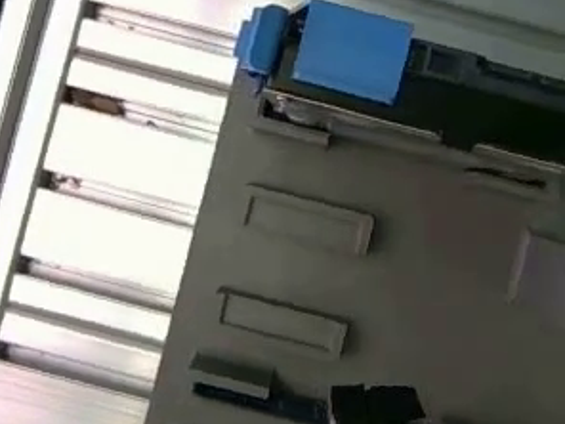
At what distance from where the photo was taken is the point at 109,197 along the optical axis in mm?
353

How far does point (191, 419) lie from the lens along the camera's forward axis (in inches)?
13.62

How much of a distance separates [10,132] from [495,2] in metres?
0.232

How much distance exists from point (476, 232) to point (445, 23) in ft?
0.312

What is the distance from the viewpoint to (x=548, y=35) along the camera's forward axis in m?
0.336

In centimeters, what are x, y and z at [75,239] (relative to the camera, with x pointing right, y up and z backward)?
(-9.4, -1.2, -35.2)

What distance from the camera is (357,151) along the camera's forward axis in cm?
33.3

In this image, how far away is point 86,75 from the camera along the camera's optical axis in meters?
0.346

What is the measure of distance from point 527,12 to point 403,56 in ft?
0.595

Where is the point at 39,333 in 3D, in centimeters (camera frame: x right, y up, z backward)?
(-11.0, -5.4, -35.6)

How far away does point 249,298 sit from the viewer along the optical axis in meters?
0.334

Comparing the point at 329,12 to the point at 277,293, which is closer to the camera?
the point at 329,12

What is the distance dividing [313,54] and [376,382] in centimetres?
19.9

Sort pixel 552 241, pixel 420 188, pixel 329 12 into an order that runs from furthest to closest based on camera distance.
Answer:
pixel 420 188
pixel 552 241
pixel 329 12

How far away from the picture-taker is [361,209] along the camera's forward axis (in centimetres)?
33.5

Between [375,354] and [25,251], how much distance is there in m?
0.164

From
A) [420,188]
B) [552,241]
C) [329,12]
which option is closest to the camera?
[329,12]

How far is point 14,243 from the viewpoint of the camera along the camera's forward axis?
0.353 metres

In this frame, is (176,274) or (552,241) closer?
(552,241)

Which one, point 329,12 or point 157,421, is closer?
point 329,12

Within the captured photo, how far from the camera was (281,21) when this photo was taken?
17.8 cm

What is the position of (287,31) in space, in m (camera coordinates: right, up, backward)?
(0.001, 0.045, -0.185)

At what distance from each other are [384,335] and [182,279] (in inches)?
3.64
